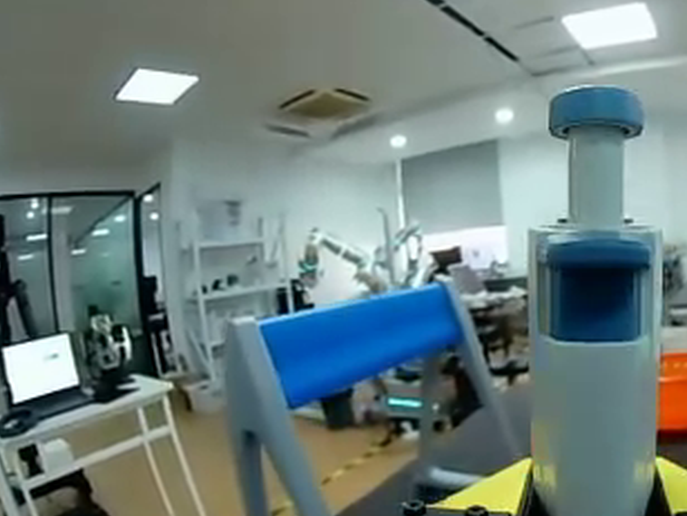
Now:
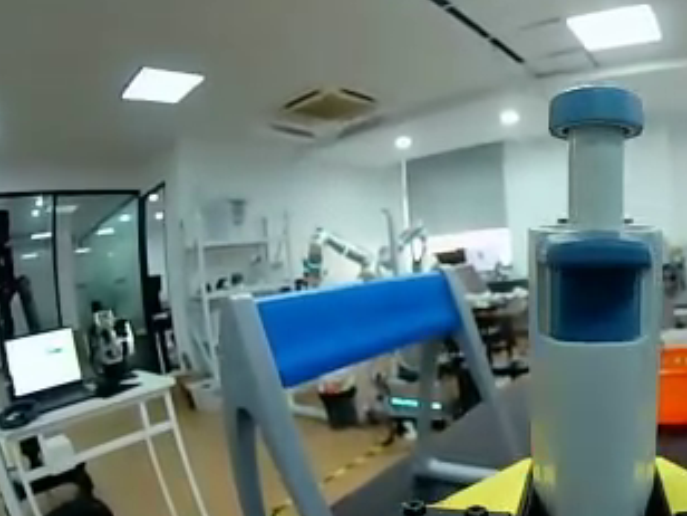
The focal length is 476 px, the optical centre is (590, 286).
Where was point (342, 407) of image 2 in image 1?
[339, 408]
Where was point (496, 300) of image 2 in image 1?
[492, 300]
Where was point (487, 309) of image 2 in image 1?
[484, 309]
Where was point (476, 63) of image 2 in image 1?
[471, 62]
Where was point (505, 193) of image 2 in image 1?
[500, 190]
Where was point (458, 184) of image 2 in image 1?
[453, 181]
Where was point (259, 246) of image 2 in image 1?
[255, 247]
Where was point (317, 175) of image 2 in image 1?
[312, 174]
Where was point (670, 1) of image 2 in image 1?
out of view
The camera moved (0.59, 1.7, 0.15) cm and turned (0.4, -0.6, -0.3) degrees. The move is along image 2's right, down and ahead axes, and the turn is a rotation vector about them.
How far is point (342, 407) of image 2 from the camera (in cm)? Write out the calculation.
In image 1: (339, 408)
Lens distortion: too large to triangulate
Estimated depth ≈ 275.6 cm
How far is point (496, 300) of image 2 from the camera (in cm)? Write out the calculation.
In image 1: (492, 300)
Lens distortion: small
With the camera's turn undone = (492, 300) rotated by (-0.4, 0.6, 0.3) degrees = (497, 303)
Disparity in y = 303 − 300 = 3 px, too small to triangulate
Estimated depth ≈ 267.5 cm
